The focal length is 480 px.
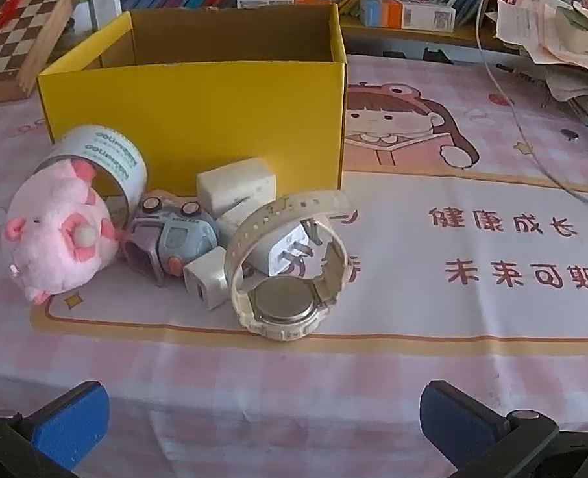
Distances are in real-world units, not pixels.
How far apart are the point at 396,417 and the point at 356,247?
140 millimetres

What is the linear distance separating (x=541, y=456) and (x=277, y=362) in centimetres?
21.0

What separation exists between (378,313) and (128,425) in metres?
0.171

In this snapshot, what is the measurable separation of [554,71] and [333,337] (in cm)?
49.9

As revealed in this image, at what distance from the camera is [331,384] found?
0.858 ft

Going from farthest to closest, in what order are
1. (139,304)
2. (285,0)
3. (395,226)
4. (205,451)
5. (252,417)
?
(285,0) > (395,226) > (139,304) > (205,451) > (252,417)

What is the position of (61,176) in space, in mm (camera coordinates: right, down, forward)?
(-152, -43, 293)

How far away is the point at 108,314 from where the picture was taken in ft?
0.980

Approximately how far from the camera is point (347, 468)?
26.8 centimetres

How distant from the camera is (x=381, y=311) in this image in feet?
1.001

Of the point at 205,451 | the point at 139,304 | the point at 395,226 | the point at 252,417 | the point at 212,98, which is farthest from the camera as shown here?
the point at 395,226

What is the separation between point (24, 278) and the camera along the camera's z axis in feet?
0.810

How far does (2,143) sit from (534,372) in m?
0.579

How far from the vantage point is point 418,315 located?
0.990ft

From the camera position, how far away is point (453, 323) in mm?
297

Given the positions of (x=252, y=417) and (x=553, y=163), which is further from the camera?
(x=553, y=163)

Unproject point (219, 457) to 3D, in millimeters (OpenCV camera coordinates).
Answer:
(-45, 134, 275)

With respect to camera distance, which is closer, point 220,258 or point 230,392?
point 230,392

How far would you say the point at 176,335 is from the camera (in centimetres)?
28.7

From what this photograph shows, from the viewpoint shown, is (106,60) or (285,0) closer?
(106,60)

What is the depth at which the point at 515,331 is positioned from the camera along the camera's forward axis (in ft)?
0.955

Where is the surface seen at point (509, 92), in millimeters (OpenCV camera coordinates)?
(302, -207, 612)

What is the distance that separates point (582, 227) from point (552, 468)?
373 mm
